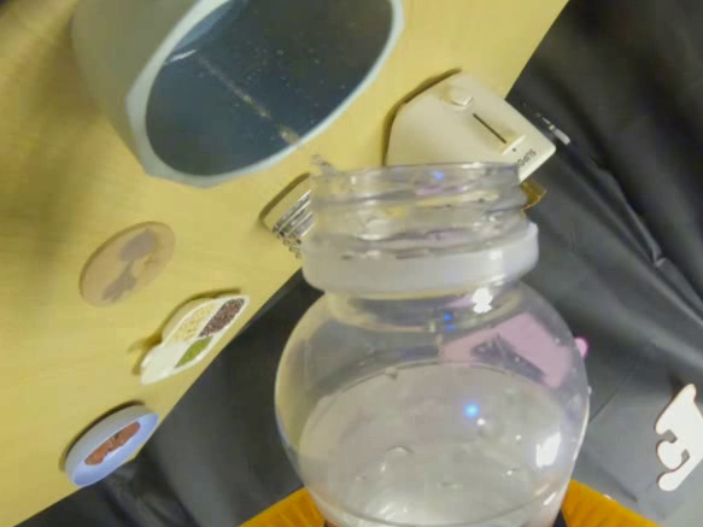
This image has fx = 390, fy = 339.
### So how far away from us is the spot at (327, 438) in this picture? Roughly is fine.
7 centimeters.

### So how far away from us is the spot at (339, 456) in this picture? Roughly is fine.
7 centimeters.

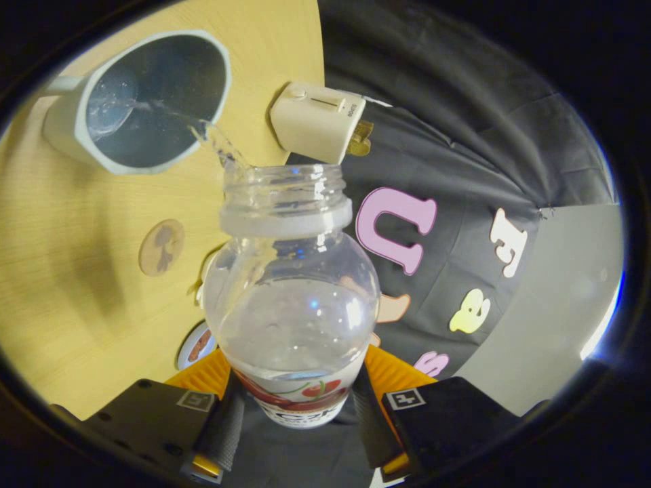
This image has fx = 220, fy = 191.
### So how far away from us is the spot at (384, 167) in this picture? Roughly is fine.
78 centimeters.

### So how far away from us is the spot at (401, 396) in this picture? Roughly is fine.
6 centimeters.

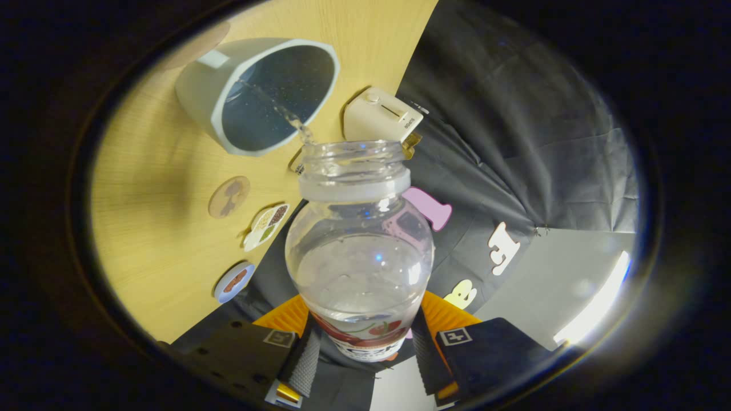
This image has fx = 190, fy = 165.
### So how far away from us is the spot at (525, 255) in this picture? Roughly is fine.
90 centimeters.

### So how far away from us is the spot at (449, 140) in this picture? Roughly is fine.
84 centimeters.

